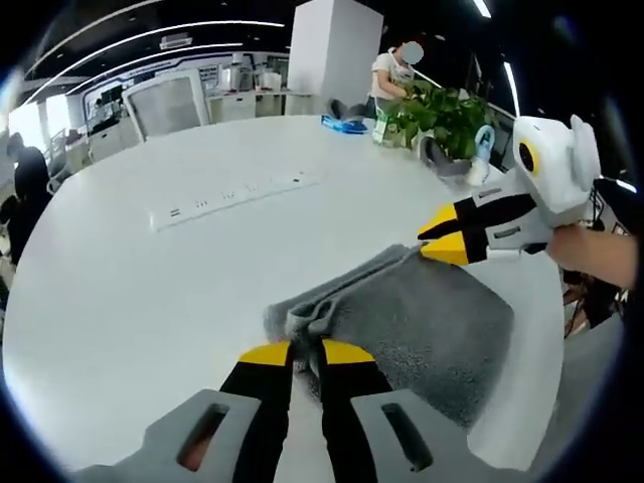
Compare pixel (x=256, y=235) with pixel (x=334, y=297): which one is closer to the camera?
pixel (x=334, y=297)
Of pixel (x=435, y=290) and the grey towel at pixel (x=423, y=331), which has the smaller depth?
grey towel at pixel (x=423, y=331)
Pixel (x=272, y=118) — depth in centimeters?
75.5
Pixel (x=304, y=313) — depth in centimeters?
12.7
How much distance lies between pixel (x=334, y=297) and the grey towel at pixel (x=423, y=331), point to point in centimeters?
7.2
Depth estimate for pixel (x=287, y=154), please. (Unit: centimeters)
44.2
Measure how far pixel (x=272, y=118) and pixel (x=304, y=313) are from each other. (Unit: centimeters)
85.9
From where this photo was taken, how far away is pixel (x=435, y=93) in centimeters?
44.9
